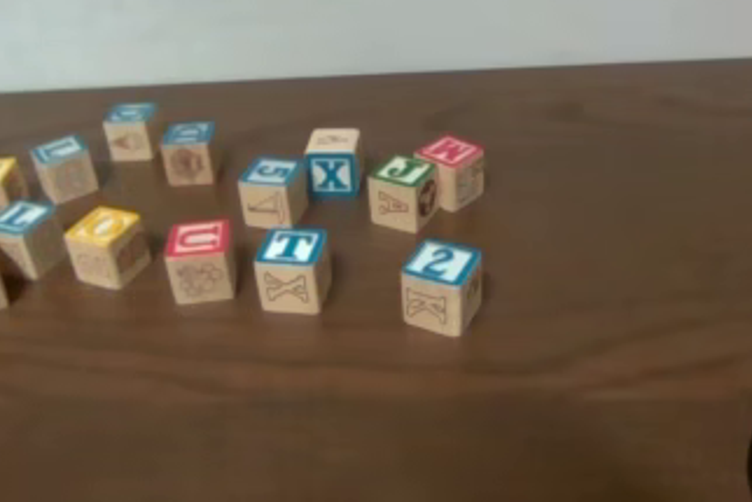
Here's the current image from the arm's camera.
### My fingers vs the wooden block seen at 444,267: how far apart, left to right? In millimetres, please. Answer in JSON. Positive means right.
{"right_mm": 41}

### How far must I push the gripper forward so the fingertips line up with the cube seen at 202,246? In millimetres, please. Answer in JSON.
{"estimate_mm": 259}

### Is the cube seen at 202,246 sitting left or right of the fingertips? Answer in JSON.
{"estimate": "left"}

### The wooden block seen at 444,267: still ahead of the fingertips after they advance 130 millimetres in the direction they face? Answer in JSON.
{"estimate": true}

